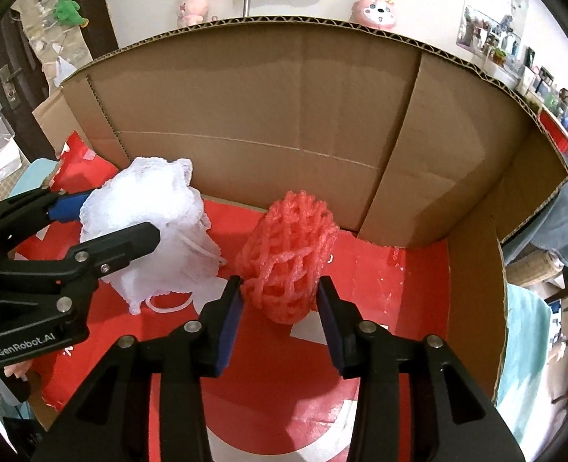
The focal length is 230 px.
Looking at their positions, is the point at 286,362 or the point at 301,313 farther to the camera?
the point at 286,362

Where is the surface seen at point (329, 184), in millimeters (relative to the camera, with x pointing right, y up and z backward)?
(28, 28, -135)

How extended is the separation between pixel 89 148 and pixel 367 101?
26.5 cm

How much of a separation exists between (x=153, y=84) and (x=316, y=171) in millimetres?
113

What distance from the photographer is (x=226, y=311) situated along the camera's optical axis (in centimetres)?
8.6

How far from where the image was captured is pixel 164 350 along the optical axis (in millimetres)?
66

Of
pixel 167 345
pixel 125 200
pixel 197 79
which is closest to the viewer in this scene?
pixel 167 345

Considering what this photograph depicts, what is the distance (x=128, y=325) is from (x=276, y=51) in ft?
0.64

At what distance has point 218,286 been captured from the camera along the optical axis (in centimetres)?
15.3

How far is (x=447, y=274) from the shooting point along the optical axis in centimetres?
12.6

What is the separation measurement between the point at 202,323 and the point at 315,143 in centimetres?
9.9

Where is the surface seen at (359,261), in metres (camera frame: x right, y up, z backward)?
(0.055, -0.023, -0.162)

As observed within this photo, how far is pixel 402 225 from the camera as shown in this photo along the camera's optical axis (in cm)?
14.1

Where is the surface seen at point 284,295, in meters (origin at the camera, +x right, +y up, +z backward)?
(0.000, -0.028, -0.097)

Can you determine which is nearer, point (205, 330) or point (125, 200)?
point (205, 330)

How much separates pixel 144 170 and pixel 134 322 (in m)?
0.11

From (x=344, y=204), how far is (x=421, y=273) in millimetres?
79

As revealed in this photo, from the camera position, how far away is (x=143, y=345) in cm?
6.6

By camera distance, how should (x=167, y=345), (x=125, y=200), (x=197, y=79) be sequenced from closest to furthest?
(x=167, y=345) → (x=197, y=79) → (x=125, y=200)

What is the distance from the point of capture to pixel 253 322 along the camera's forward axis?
143 millimetres

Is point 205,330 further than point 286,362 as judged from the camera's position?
No

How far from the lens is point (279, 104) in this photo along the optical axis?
98mm

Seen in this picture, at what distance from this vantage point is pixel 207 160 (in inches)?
5.87
